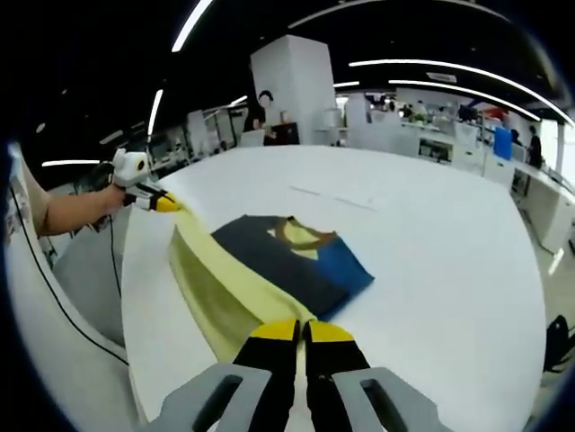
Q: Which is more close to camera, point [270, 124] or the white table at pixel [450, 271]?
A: white table at pixel [450, 271]
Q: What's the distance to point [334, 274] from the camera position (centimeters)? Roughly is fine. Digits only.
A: 26
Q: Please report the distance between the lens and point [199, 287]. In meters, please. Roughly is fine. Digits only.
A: 0.24
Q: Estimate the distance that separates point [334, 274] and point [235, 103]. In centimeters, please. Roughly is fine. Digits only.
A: 567
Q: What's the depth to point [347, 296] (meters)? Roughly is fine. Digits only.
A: 0.23
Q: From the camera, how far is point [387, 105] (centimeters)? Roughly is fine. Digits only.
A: 365
